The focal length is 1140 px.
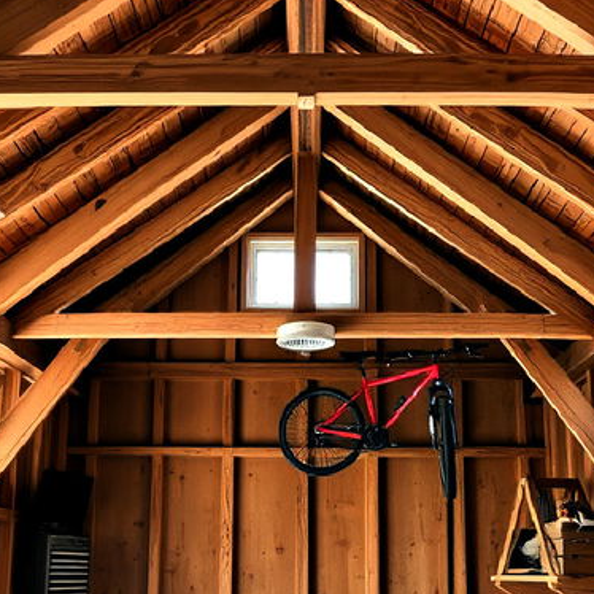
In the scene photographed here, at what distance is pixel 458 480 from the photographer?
10444 millimetres

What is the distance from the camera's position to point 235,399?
10.7 meters

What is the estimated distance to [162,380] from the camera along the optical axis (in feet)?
35.2

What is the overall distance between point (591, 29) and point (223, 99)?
6.06 feet

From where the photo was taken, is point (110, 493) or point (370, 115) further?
point (110, 493)

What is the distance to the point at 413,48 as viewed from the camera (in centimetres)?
732

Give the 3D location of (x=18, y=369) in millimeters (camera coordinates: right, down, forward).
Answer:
(-2372, 614, 9685)

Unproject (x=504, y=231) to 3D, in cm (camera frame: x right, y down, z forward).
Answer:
(147, -47, 808)

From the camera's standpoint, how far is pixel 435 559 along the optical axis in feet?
34.0

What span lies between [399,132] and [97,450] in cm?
441

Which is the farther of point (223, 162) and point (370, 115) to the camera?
point (223, 162)

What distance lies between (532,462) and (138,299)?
3913 millimetres

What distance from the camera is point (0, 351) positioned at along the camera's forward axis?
29.4 feet

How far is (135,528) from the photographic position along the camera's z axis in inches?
415

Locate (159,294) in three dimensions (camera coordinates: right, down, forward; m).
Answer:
(-1.21, -0.02, 10.03)

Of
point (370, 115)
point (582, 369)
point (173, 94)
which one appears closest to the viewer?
point (173, 94)

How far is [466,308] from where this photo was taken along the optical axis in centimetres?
1002

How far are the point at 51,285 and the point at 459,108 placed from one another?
367 centimetres

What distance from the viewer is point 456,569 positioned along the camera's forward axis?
10291mm

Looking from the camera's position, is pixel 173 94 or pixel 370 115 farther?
pixel 370 115

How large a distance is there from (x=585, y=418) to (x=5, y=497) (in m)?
4.63

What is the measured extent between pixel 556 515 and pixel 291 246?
3.60 meters

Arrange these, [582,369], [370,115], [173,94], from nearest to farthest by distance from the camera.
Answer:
1. [173,94]
2. [370,115]
3. [582,369]
